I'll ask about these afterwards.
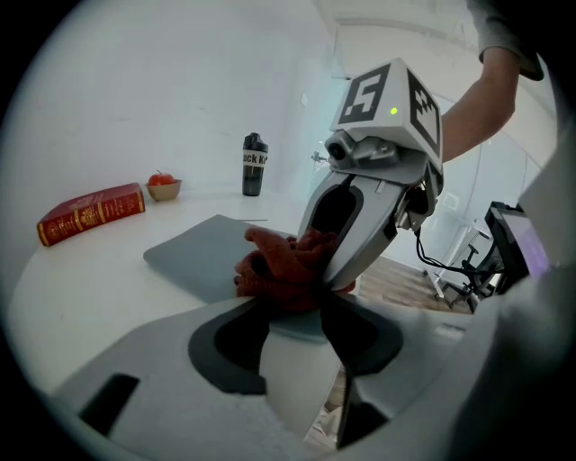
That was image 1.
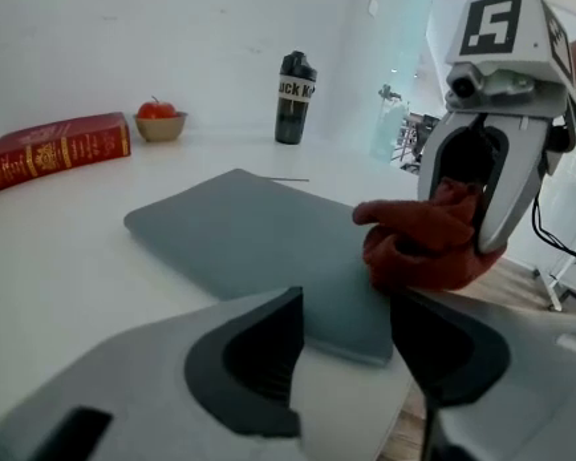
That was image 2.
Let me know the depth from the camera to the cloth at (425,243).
Close to 3.6 inches.

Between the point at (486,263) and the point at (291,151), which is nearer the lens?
Going with the point at (486,263).

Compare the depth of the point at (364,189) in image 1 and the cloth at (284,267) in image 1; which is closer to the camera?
Looks like the cloth at (284,267) in image 1.

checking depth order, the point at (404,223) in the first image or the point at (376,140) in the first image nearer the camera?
The point at (376,140) in the first image is nearer the lens.

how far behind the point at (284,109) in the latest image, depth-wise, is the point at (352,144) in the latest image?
25.8 inches, approximately.

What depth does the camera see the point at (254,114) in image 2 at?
23.6 inches from the camera.

